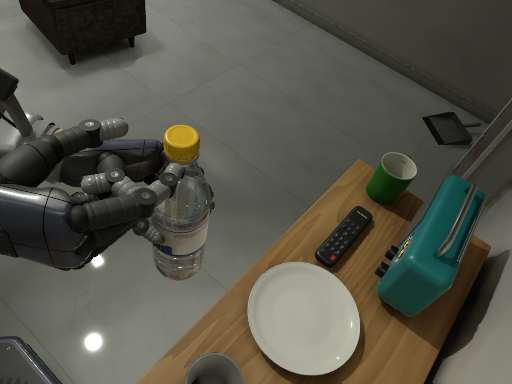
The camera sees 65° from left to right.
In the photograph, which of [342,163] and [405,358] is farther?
[342,163]

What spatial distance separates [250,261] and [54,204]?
1.523 m

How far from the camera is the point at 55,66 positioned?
90.66 inches

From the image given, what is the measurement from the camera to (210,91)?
7.857ft

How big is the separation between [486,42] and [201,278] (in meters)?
2.166

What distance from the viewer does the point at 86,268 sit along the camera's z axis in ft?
5.254

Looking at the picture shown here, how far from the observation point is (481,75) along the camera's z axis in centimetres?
253.7

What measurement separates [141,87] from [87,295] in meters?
1.259

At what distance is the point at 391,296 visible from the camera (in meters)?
0.716

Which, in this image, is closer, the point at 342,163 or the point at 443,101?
the point at 342,163

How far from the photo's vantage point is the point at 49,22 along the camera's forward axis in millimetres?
2093

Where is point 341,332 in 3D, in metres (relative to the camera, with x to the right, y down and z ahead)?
(0.148, 0.243, 0.700)

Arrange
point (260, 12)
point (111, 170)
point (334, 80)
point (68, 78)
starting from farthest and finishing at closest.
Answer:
point (260, 12), point (334, 80), point (68, 78), point (111, 170)

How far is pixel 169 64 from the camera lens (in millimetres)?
2488

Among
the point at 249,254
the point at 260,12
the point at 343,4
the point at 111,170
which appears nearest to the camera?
the point at 111,170

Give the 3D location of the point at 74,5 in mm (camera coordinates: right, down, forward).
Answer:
(-924, -950, 2064)

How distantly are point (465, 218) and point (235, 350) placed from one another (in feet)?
1.503

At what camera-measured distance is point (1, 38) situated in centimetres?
237.4

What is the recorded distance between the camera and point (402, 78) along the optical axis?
2.828 metres

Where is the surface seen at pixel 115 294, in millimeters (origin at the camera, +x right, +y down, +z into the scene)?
(-540, 394, 1557)

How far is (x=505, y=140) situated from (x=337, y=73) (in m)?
1.648

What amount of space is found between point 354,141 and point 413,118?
1.695ft

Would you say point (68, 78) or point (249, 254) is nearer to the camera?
point (249, 254)
